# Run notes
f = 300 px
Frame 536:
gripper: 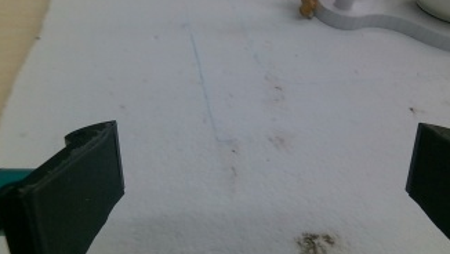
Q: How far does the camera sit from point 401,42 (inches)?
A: 13 inches from the camera.
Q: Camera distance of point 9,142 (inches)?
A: Approximately 7 inches.
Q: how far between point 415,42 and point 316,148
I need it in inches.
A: Straight line: 8 inches.
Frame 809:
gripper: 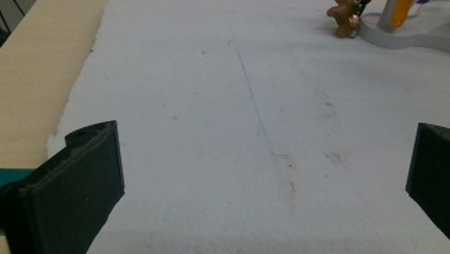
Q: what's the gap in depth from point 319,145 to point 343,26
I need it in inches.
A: 4 inches behind.
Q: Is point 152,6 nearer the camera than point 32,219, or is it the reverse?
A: Point 32,219 is closer.
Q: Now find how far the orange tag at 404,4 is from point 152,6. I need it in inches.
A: 11 inches or so.
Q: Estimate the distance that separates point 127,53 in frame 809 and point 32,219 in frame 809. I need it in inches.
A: Just about 9 inches.
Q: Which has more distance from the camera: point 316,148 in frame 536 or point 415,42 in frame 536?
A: That would be point 415,42 in frame 536.
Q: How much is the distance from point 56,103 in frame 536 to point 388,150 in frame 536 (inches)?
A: roughly 9 inches
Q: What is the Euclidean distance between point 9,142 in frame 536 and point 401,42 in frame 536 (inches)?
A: Around 14 inches.
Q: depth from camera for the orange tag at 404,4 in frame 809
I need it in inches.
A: About 12 inches from the camera.
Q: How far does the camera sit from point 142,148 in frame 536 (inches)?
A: About 8 inches from the camera.
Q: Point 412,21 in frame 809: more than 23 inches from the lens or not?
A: nope
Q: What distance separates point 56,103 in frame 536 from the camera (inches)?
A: Maybe 8 inches.
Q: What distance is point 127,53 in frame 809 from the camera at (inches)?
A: I'd say 11 inches.
